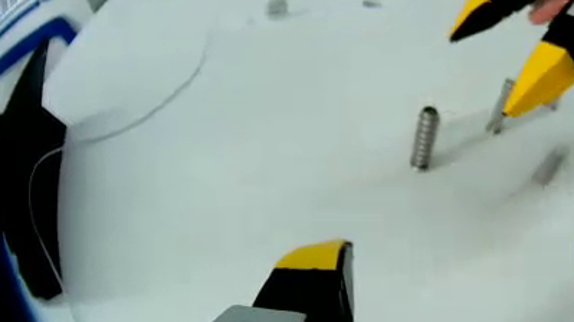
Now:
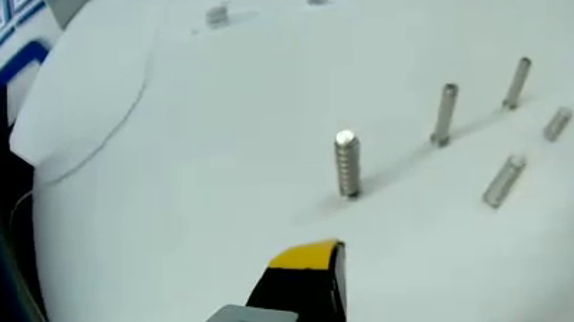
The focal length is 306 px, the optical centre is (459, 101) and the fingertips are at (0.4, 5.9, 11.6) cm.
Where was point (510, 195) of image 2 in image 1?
[554, 179]
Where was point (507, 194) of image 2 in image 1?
[549, 182]
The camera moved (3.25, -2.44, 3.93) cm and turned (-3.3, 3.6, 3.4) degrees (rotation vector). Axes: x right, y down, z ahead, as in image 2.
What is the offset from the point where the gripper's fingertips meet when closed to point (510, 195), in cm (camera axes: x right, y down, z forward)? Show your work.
Match in image 1: (554, 179)
Lens distortion: small
Without the rotation = (554, 179) rotated by (3.3, -3.6, -3.4) degrees = (536, 154)
Shift in y = 154 - 195 = -41 px
Pixels from centre = 154 - 101 = 53 px
Depth = (focal length × move down - pixels from centre × move ahead) / shift = (306 × (-2.44) - 53 × 3.93) / (-41) = (-746.64 - 208.29) / (-41) = -954.93 / (-41) = 23.3 cm
Right of the camera ≈ 4.1 cm
Down from the camera ≈ 7.5 cm
Offset = (right, down, depth) - fingertips = (4.1, 7.5, 23.3) - (0.4, 5.9, 11.6) = (3.7, 1.6, 11.7) cm
Between the fingers? no
